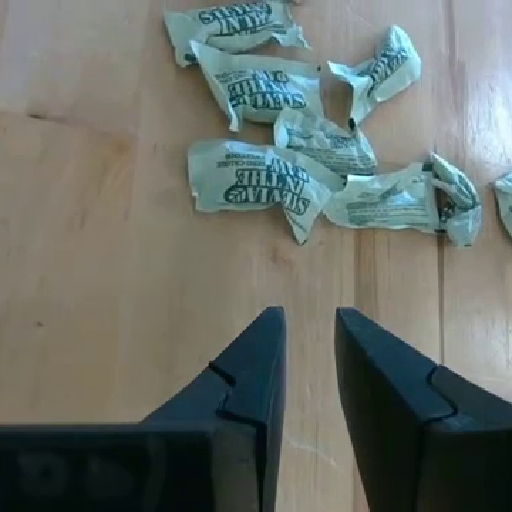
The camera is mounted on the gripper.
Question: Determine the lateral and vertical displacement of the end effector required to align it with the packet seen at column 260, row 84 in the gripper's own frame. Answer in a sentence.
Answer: To line the gripper up with the packet seen at column 260, row 84 in its own frame, it should move 1.6 centimetres left and 5.5 centimetres up.

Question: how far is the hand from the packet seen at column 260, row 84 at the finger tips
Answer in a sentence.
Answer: The packet seen at column 260, row 84 lies roughly 10.3 centimetres from the fingertips.

